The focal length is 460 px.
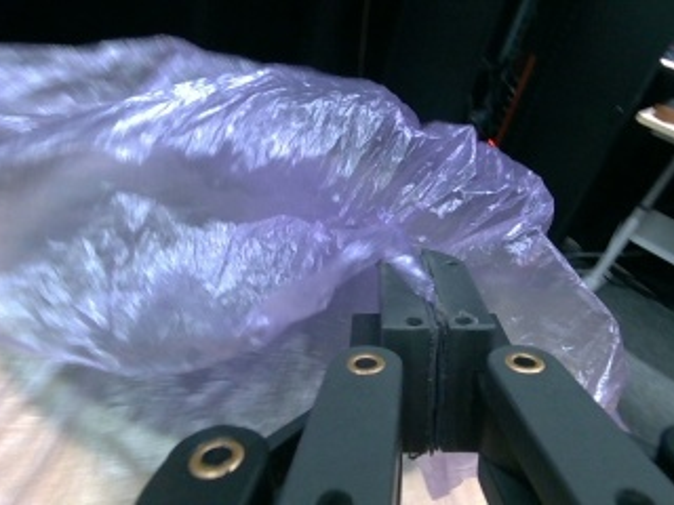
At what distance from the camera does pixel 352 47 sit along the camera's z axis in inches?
55.58

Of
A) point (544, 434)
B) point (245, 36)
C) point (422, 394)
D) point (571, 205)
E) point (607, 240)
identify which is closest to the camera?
point (544, 434)

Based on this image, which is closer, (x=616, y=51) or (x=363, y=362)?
(x=363, y=362)

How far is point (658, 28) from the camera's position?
1240 millimetres

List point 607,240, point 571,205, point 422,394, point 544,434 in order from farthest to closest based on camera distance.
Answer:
point 607,240
point 571,205
point 422,394
point 544,434

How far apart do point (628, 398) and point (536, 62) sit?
1.27 metres

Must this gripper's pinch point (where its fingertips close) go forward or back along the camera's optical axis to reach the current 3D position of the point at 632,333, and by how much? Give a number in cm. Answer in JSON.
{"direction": "forward", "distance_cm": 148.8}

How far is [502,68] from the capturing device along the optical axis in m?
1.82

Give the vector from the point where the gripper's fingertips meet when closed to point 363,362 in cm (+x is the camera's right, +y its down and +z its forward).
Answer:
(-1.5, 1.1, -4.0)

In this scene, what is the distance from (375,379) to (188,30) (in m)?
1.37

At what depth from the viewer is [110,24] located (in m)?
1.13

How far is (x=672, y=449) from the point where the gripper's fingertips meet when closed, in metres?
0.07

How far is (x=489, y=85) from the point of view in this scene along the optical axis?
6.043 feet

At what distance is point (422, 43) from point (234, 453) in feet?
4.97

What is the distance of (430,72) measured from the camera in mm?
1437

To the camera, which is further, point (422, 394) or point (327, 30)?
point (327, 30)

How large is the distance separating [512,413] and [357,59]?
1510mm

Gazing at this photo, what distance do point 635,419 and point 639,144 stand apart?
2.996 ft

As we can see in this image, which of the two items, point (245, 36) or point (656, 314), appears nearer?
point (245, 36)

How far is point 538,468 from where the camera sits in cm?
5.2

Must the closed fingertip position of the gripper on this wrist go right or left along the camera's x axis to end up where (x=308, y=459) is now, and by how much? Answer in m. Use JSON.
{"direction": "left", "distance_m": 0.022}

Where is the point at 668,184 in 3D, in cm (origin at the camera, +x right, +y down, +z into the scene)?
(117.9, -24.4, 152.1)

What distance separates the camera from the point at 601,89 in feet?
4.66

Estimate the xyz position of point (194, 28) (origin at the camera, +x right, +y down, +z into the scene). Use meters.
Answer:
(-0.371, -0.591, 1.237)

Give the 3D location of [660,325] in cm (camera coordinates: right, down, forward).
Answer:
(126.1, 28.4, 167.2)

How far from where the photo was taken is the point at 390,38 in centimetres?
139.4

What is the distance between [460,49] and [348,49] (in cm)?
34.6
